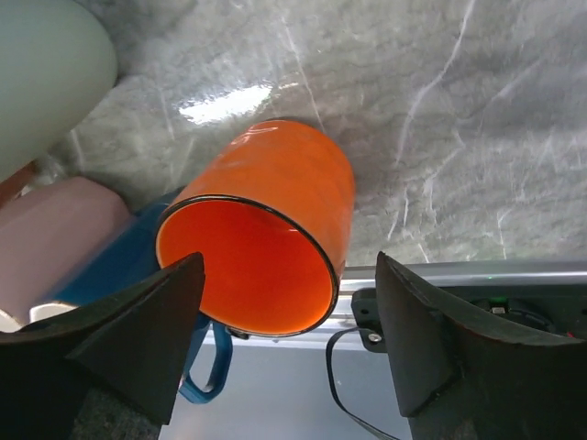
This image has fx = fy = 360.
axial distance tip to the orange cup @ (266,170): 2.9 cm
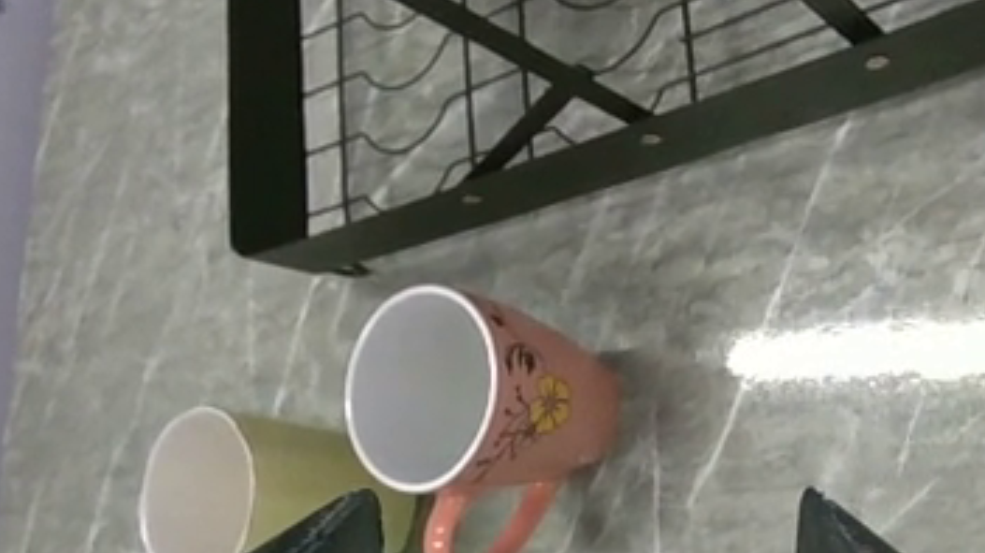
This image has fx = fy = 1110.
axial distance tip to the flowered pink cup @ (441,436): 20.1 cm
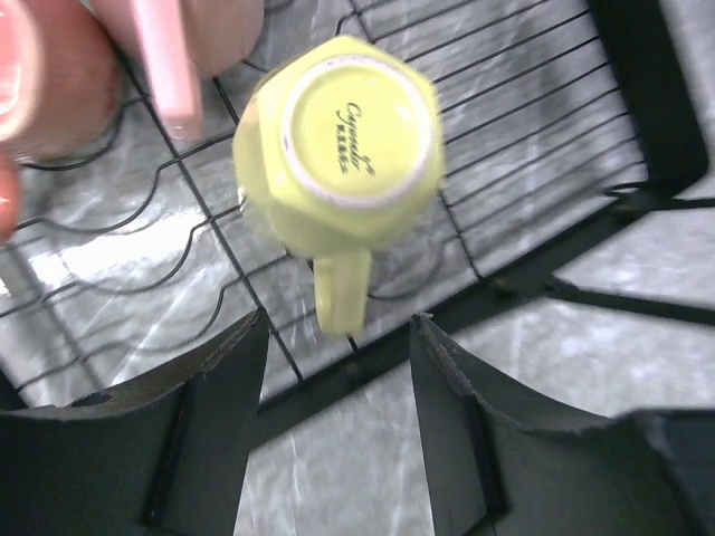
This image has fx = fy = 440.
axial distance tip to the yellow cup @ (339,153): 3.1 cm
